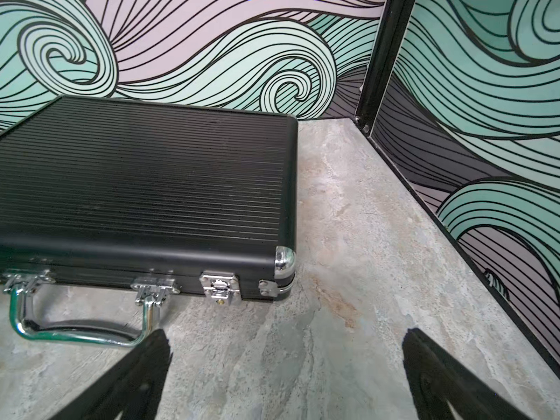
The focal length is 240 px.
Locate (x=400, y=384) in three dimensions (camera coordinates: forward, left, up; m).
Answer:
(0.171, -0.087, -0.118)

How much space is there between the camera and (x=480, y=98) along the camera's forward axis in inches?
10.69

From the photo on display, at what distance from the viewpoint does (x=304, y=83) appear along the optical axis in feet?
1.390

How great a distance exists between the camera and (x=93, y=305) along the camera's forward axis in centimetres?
19.7

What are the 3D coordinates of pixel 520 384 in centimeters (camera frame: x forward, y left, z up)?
(17.3, -18.0, -12.2)

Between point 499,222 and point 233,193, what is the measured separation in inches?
11.81

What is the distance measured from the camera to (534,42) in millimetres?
218

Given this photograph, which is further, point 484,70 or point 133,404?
point 484,70

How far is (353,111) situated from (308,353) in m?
0.437

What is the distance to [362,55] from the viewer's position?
0.410 m

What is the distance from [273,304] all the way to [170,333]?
8.3 centimetres

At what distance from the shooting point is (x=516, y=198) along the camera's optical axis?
248 millimetres

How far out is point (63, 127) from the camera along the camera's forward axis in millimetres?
248

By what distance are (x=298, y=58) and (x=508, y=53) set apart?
27.4cm

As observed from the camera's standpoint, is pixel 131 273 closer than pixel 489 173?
Yes

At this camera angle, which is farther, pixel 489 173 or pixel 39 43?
pixel 39 43

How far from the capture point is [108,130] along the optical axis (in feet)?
0.817

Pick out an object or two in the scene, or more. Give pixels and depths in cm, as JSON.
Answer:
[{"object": "black case", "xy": [128, 189], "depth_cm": 19.5}]
